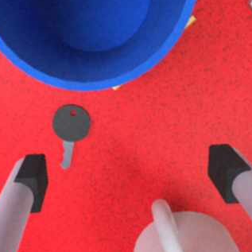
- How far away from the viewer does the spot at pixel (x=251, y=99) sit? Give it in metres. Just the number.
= 0.238
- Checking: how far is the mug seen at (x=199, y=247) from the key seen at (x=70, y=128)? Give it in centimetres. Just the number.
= 11.1
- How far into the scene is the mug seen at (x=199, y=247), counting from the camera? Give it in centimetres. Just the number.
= 22.1
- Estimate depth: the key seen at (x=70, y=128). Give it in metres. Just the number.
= 0.234
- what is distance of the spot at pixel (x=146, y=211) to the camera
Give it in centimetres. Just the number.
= 26.0
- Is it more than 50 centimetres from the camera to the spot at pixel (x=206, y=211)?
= No
